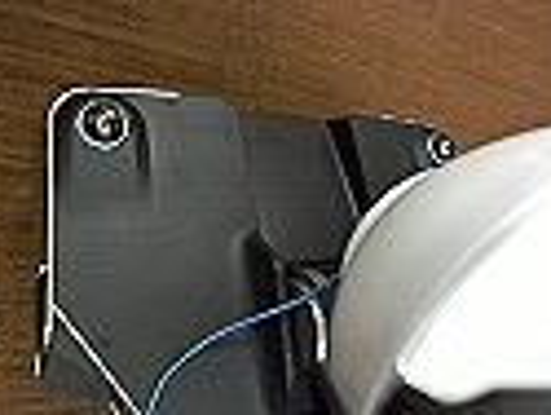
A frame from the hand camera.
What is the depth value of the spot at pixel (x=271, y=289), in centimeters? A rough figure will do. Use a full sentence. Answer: The camera is separated from the spot at pixel (x=271, y=289) by 44 centimeters.
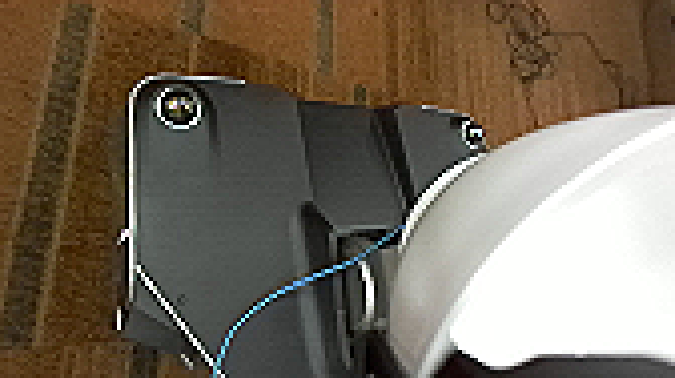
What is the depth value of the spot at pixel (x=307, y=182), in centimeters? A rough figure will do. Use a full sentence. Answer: The camera is separated from the spot at pixel (x=307, y=182) by 50 centimeters.
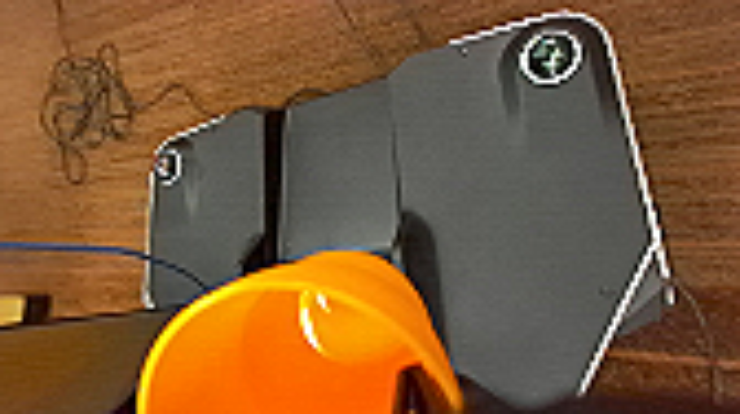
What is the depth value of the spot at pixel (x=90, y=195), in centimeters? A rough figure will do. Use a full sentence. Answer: The camera is separated from the spot at pixel (x=90, y=195) by 106 centimeters.
